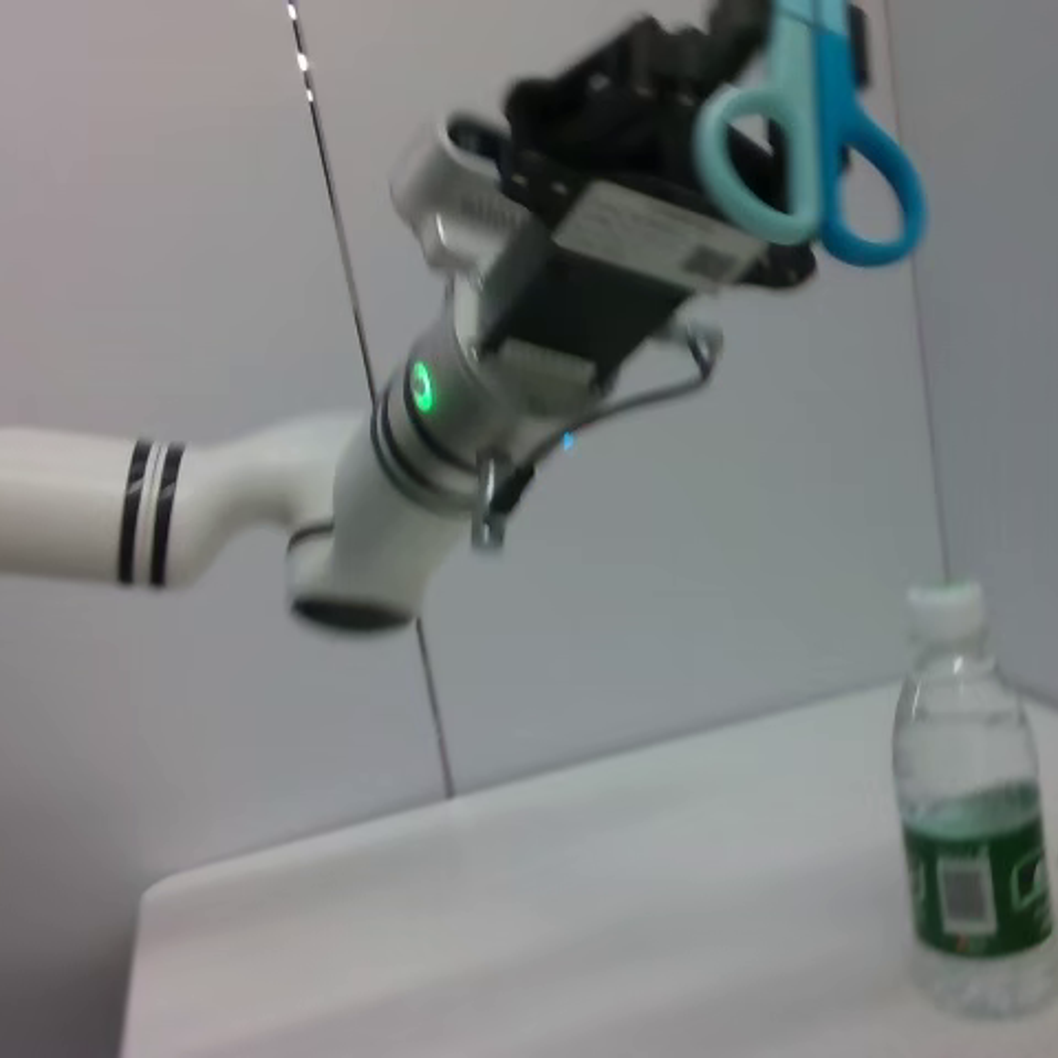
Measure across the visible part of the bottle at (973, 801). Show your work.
Physical size ≈ 5.7 cm
Edge pixels: (899, 809), (1039, 795)
Size in pixels = sqrt((1039 - 899)^2 + (809 - 795)^2) = 141 px
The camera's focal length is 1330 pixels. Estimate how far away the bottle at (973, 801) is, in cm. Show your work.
Depth = focal length * physical size / size in pixels = 1330 * 5.7 / 141 = 53.8 cm
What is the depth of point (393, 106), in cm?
86.0
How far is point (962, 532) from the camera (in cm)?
100.2
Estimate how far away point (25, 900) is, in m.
0.837
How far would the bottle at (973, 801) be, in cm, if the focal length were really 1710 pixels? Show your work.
Depth = focal length * physical size / size in pixels = 1710 * 5.7 / 141 = 69.1 cm
